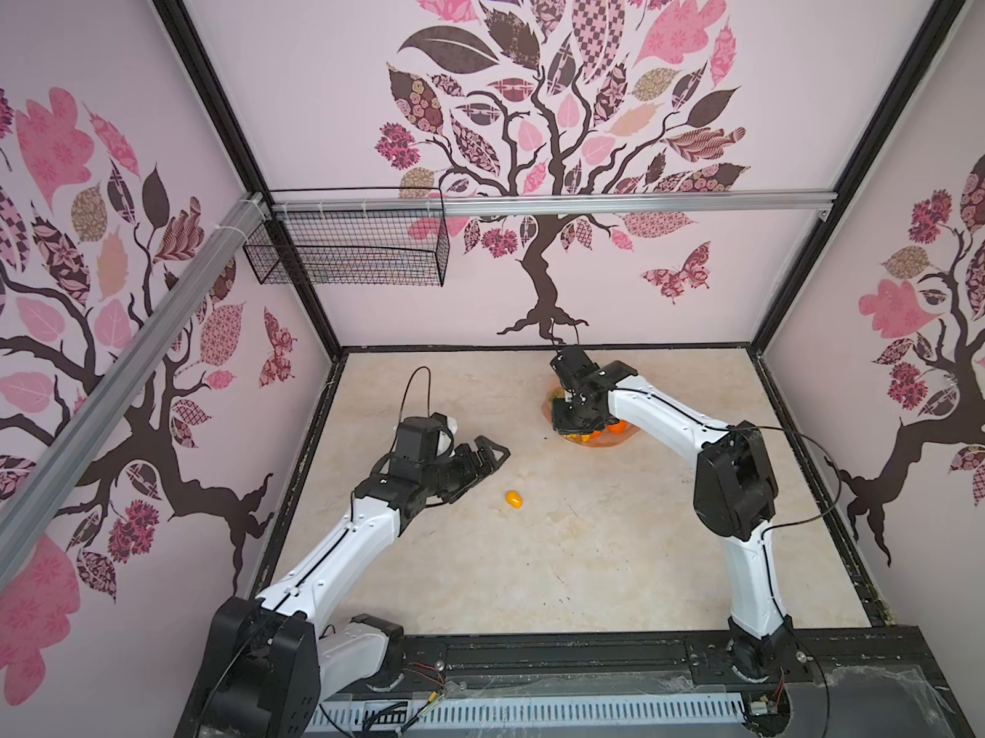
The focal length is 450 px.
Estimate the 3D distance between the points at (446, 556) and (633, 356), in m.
0.697
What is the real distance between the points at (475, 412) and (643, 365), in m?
0.461
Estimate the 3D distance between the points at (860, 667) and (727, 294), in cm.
83.7
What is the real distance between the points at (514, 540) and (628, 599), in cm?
24.1
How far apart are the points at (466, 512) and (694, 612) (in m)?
0.474
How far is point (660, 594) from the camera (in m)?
0.837
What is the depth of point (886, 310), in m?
0.841
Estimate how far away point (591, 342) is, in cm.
125.7
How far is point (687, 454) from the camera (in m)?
0.586
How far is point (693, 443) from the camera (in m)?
0.568
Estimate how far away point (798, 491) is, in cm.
96.4
